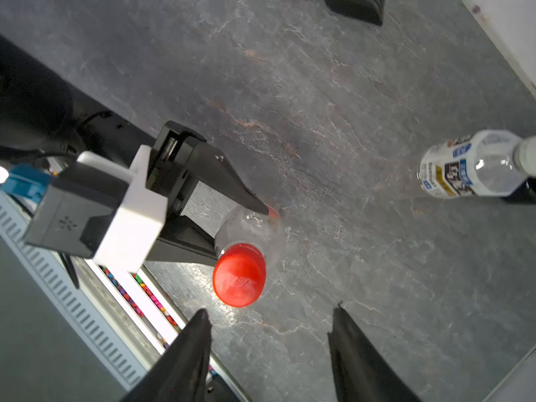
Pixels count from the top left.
How far are you from the shorter bottle at [468, 171]? Measure from the fingertips. Measure in centimetres.
Answer:
24.2 cm
